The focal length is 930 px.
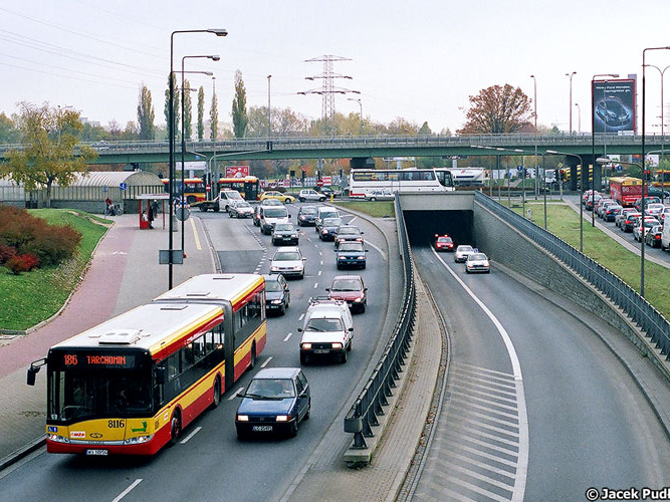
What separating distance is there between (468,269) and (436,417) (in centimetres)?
3895

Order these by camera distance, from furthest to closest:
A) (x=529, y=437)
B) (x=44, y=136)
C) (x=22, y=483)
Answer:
1. (x=44, y=136)
2. (x=529, y=437)
3. (x=22, y=483)

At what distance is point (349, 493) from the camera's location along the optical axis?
1803 centimetres

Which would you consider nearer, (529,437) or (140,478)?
(140,478)

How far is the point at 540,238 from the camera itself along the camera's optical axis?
5730 centimetres

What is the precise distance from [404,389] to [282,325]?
473 inches

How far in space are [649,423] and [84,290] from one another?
29.8 meters

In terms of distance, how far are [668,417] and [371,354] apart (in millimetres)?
11388

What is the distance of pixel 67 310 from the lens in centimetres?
4069

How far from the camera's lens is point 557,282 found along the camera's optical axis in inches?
2030

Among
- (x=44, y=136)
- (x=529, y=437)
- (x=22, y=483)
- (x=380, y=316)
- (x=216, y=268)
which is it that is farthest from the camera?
(x=44, y=136)

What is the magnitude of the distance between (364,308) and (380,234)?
31658 millimetres

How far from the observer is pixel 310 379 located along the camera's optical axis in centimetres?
2949

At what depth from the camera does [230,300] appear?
89.5 feet

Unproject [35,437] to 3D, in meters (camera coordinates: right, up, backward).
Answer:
(-7.23, -4.50, -22.54)

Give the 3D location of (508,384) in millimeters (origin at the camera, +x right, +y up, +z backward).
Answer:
(5483, -4199, -29343)

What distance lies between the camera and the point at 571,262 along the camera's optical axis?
163 feet

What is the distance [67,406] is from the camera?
19909 millimetres

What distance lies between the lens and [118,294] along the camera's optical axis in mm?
44907

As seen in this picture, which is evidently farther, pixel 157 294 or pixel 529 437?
pixel 157 294

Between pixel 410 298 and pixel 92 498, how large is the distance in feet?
70.0

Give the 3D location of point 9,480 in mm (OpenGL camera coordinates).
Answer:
(-6832, -4819, -19588)

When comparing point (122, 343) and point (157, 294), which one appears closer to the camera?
point (122, 343)
